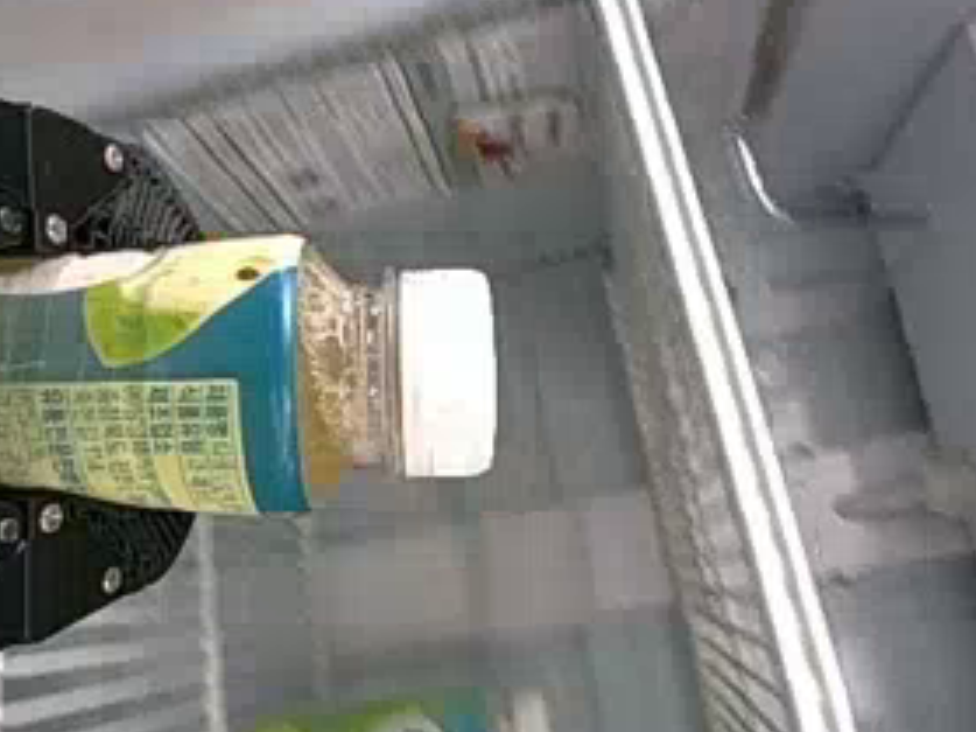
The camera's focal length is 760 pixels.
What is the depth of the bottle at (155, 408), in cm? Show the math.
Physical span ≈ 4.5 cm
Edges: (155, 253), (155, 506)
Span in pixels = 506 - 253 = 253 px
Depth = focal length × physical span / span in pixels = 760 × 4.5 / 253 = 13.5 cm
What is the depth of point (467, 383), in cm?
13.3
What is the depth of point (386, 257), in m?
0.565
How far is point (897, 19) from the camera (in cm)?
40.1
